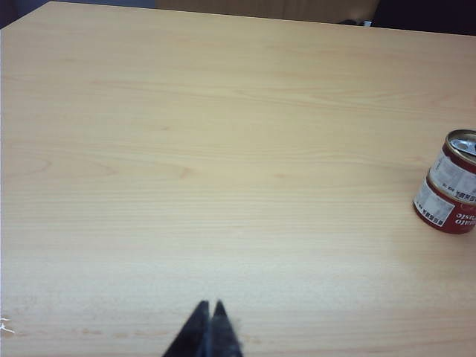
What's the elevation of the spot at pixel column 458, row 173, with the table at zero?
5.7 cm
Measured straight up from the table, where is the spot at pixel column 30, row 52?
0.0 cm
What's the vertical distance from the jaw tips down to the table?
11.7 cm
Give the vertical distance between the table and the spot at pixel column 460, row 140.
7.1 cm
